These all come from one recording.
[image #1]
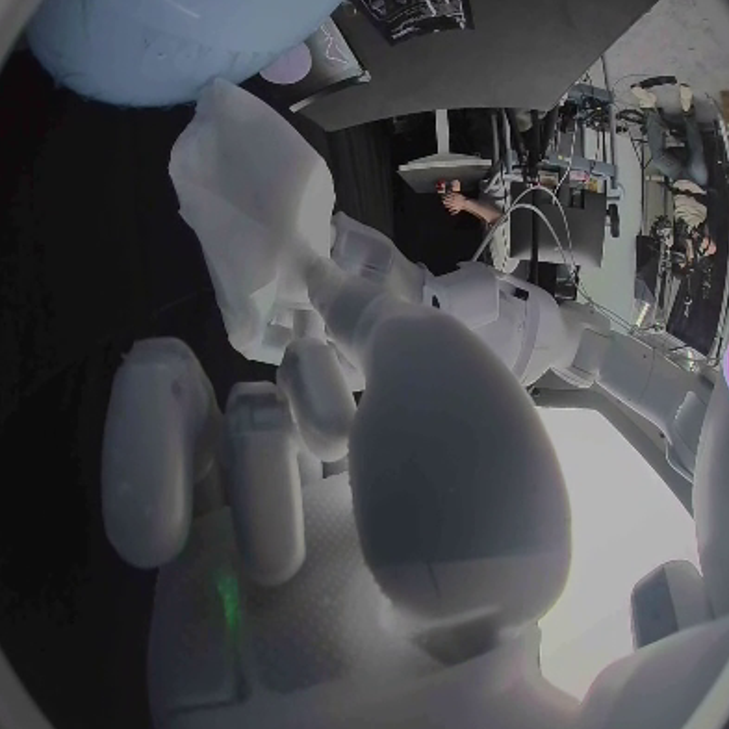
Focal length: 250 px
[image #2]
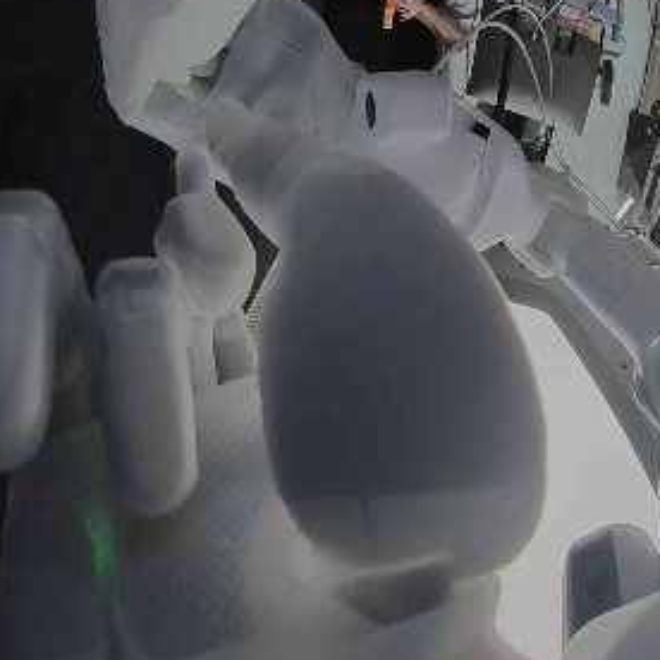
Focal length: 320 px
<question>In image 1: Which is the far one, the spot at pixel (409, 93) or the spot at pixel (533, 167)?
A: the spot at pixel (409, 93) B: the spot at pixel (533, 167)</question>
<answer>B</answer>
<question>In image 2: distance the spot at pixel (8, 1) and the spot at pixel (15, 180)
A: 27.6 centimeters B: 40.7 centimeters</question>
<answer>A</answer>
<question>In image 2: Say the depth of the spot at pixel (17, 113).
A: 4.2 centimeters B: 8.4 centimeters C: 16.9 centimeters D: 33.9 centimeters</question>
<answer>D</answer>
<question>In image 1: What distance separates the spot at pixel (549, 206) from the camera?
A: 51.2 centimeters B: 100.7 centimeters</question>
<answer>B</answer>
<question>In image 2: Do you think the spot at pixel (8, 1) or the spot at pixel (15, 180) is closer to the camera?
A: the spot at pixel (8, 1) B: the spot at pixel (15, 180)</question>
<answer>A</answer>
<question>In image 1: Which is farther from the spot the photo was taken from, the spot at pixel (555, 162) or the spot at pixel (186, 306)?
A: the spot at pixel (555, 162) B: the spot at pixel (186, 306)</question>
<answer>A</answer>
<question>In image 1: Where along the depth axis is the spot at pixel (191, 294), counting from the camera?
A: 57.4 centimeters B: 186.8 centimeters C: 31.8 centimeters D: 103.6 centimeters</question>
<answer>A</answer>
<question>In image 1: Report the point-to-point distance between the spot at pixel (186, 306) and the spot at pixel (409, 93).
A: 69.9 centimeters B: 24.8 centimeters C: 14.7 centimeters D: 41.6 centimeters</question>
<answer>A</answer>
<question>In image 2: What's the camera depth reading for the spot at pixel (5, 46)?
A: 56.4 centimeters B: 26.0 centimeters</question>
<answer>B</answer>
